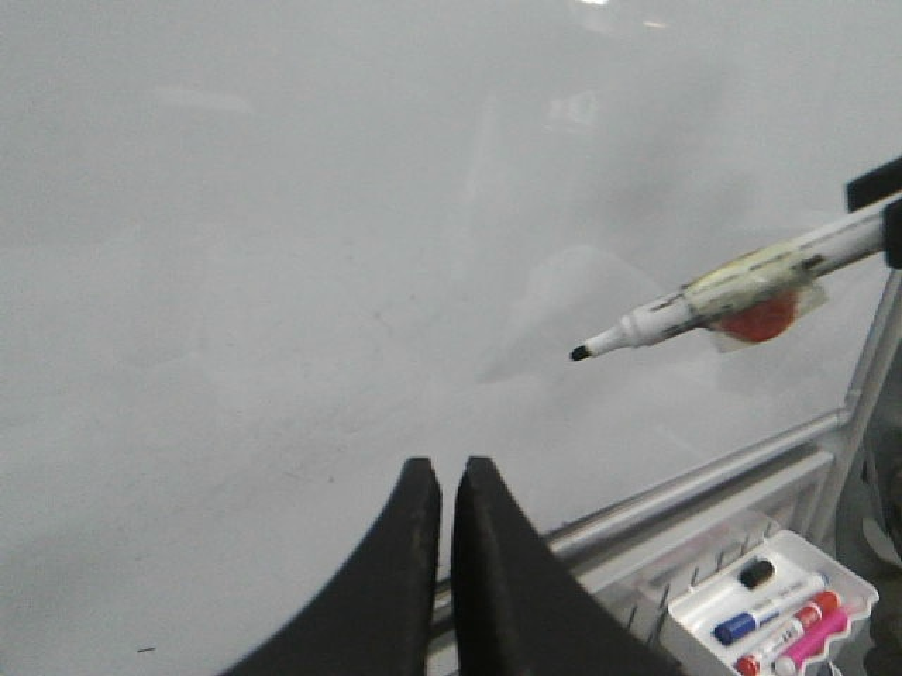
### Distance between end-effector fingertips and the pen at (753, 278) (cm)?
About 15.9 centimeters from the pen at (753, 278).

